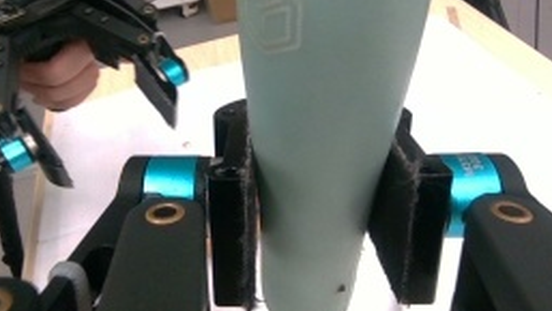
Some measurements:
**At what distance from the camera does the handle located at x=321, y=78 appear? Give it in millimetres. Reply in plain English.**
The z-distance from the camera to the handle located at x=321, y=78 is 64 mm.

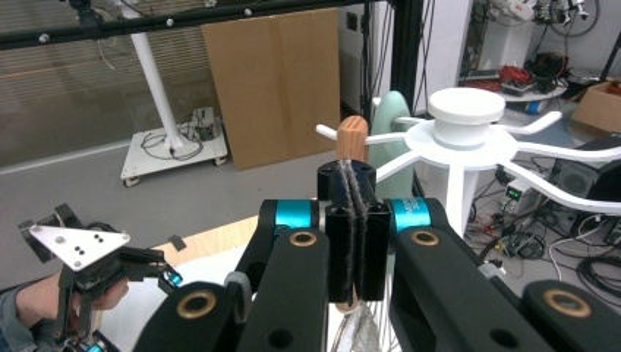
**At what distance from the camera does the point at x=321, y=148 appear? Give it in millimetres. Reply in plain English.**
The z-distance from the camera to the point at x=321, y=148 is 2189 mm.

